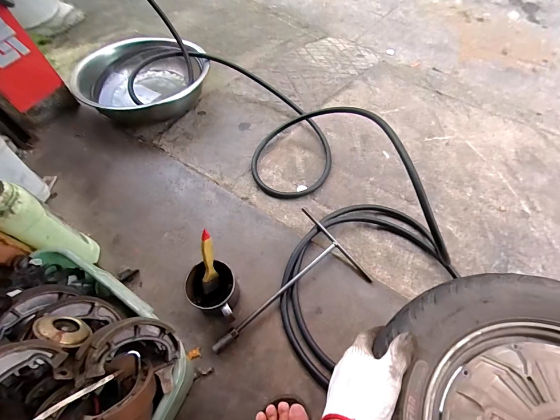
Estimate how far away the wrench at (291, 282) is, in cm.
57.7
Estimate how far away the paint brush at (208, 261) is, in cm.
55.7
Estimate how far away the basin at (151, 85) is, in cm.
86.3
